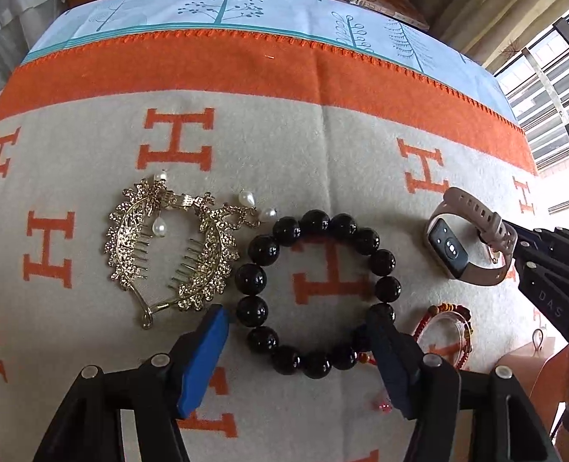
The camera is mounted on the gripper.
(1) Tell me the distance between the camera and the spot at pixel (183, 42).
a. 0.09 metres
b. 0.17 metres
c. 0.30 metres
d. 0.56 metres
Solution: b
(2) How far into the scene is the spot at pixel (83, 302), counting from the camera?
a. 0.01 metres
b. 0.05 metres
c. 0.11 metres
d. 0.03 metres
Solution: c
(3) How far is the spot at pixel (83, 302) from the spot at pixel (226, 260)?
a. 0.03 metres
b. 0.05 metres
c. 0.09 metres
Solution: c
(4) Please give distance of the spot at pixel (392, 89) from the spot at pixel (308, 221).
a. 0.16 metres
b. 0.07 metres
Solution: a
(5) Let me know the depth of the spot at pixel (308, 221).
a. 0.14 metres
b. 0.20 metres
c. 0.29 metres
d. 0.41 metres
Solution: a
